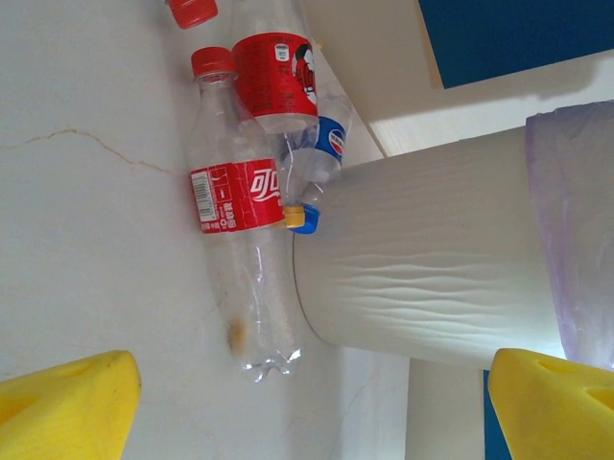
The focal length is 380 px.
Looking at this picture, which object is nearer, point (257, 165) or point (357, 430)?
point (257, 165)

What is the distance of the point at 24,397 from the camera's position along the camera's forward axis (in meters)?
0.071

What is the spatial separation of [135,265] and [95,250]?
0.091 feet

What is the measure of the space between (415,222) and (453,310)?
79 mm

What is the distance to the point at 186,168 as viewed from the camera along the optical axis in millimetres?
279

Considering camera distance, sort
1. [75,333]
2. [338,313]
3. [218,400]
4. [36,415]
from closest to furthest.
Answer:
[36,415] < [75,333] < [218,400] < [338,313]

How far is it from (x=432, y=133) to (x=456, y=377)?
0.479 metres

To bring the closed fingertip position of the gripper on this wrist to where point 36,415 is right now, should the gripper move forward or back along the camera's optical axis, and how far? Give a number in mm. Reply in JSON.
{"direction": "back", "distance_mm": 30}

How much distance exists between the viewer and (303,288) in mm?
390

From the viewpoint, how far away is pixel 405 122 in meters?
0.622

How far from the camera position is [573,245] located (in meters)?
0.255

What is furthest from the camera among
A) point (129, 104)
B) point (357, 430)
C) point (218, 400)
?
point (357, 430)

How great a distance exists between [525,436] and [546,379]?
1.7 cm

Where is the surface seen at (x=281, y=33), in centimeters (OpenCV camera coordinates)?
(-2.1, -15.5, 29.6)

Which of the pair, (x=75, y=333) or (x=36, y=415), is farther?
(x=75, y=333)

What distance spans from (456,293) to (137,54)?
0.293 m

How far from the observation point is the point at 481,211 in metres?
0.301

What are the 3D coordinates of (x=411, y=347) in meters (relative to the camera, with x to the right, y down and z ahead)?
(0.097, 0.110, 0.351)

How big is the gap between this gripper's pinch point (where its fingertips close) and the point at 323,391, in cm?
37.2

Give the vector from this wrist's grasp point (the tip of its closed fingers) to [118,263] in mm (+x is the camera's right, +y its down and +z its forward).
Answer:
(-116, -14, 134)

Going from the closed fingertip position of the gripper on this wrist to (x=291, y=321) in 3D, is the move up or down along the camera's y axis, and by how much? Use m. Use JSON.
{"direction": "down", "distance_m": 0.038}

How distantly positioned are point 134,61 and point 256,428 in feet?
0.996

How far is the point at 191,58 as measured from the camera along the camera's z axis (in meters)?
0.264

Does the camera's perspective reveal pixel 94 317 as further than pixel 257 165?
No

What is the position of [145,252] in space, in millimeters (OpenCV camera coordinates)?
(-105, 15, 244)

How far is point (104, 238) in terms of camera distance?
221 mm

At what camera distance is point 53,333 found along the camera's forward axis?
0.637ft
